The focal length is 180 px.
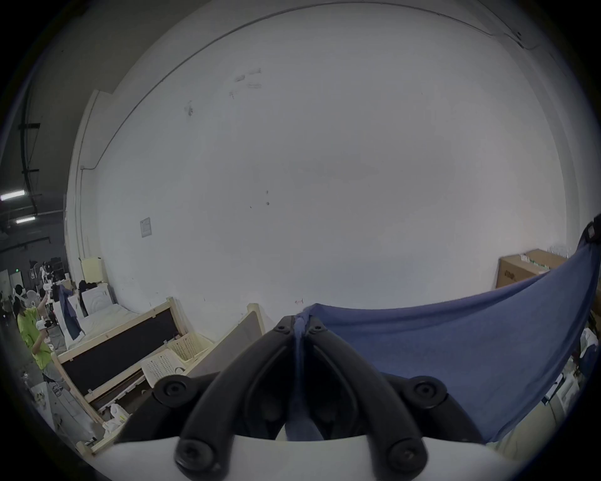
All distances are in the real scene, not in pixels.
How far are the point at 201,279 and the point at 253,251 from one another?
0.503 meters

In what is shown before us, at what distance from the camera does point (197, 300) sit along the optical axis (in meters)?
1.167

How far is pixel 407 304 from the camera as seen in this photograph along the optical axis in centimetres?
79.4

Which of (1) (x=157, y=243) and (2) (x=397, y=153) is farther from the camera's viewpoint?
(1) (x=157, y=243)

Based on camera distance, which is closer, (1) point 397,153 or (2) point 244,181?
(1) point 397,153

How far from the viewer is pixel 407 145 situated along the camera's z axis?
677 millimetres

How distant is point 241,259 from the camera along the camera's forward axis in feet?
3.285

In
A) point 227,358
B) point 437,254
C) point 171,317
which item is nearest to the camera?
point 227,358

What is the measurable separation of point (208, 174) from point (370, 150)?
0.942 metres

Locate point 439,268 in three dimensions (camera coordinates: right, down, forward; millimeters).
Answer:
(706, 139, 725)

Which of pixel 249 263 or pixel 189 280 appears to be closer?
pixel 249 263

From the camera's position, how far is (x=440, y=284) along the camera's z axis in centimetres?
73.2

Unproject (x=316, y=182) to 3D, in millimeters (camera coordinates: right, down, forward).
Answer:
(74, -284, 826)

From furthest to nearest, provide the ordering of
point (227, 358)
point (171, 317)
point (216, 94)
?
point (171, 317)
point (216, 94)
point (227, 358)

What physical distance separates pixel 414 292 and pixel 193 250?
138.1 centimetres

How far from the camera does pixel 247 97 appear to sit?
83.8 centimetres

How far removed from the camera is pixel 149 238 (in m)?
1.238

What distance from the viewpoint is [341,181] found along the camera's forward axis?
0.795 m

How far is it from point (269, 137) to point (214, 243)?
714 mm

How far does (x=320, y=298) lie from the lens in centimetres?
91.4

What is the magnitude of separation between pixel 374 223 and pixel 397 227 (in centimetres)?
11.3

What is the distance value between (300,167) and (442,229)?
77.5cm

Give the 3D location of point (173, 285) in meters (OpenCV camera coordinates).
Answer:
(-1.068, 0.371, 1.225)
